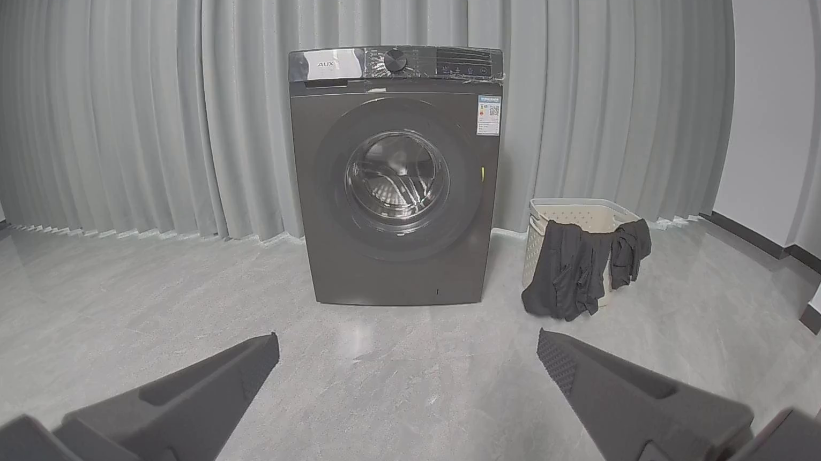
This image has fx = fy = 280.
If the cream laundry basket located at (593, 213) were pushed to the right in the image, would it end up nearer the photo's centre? No.
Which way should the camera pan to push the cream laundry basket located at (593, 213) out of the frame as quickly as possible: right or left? Left.
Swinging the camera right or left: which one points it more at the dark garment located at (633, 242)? Right.
